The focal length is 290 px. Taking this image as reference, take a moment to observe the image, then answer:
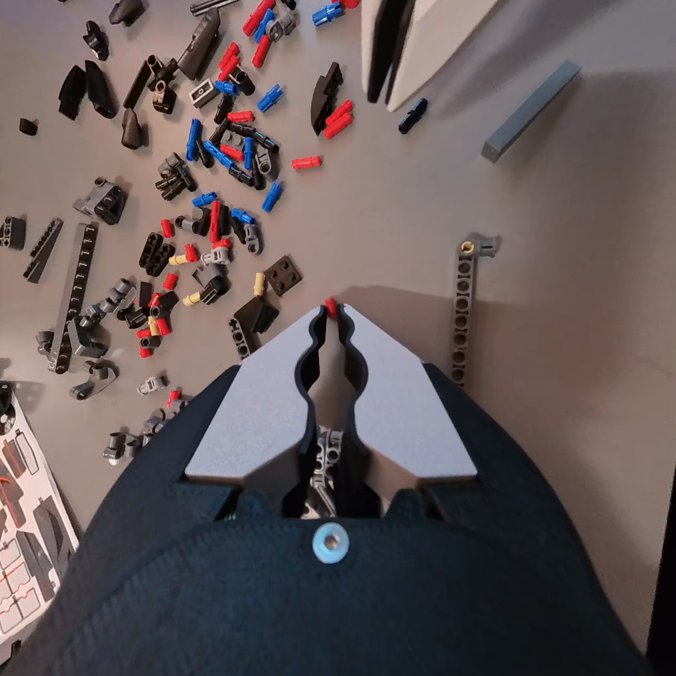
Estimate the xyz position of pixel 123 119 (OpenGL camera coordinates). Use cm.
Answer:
(-13.5, 13.7, -18.3)

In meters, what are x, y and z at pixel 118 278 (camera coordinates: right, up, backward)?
(-0.145, 0.039, -0.192)

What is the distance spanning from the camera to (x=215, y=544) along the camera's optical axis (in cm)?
4.9

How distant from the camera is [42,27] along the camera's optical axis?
0.213 m

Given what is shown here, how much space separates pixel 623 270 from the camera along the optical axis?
124mm

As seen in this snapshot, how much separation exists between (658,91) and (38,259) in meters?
0.352

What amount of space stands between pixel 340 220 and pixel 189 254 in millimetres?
91

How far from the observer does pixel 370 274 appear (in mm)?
151

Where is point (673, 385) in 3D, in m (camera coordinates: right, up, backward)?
(0.133, -0.019, -0.119)

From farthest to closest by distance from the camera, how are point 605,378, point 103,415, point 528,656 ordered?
1. point 103,415
2. point 605,378
3. point 528,656

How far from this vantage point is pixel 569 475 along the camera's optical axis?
0.128m

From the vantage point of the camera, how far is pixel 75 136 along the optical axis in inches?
7.99

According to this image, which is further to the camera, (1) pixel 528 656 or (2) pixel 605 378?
(2) pixel 605 378

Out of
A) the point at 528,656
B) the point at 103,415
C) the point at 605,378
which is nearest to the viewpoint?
the point at 528,656

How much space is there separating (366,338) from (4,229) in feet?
0.924

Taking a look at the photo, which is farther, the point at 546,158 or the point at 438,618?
the point at 546,158

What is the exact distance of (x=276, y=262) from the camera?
0.161m

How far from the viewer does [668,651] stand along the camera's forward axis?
0.118 meters

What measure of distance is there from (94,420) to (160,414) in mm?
56

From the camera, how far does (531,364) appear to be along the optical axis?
5.21 inches

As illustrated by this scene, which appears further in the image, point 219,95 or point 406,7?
point 219,95

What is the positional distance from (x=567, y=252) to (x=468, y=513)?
12.6cm

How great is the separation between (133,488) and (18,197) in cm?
28.6
